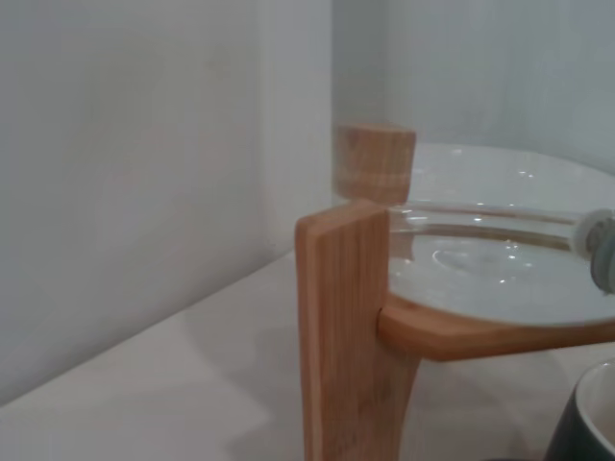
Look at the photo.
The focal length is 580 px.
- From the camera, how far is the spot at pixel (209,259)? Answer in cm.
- 41.4 cm
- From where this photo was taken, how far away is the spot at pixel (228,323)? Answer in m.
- 0.381 m
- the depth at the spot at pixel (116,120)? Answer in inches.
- 12.9 in
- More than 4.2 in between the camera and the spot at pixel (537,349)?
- Yes
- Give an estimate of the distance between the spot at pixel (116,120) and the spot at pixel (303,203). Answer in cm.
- 18.0 cm
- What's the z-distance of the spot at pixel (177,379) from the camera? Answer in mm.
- 333 mm
